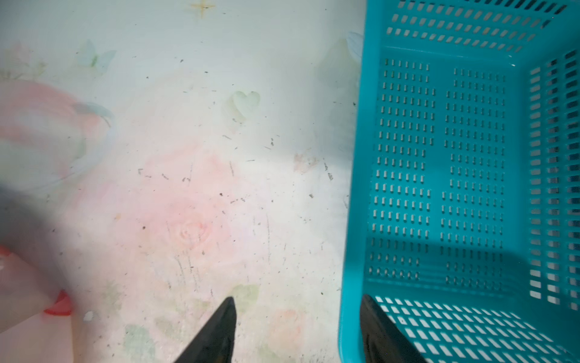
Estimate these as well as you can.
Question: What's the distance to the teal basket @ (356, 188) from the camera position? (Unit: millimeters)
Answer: About 144mm from the camera.

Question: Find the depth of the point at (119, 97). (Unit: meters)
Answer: Close to 0.249m.

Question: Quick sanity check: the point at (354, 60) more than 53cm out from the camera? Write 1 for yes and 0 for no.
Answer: 0

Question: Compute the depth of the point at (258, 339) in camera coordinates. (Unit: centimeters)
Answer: About 22.8cm.

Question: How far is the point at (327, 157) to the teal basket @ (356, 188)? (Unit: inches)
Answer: roughly 4.3in

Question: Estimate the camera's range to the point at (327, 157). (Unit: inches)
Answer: Depth: 9.7in.

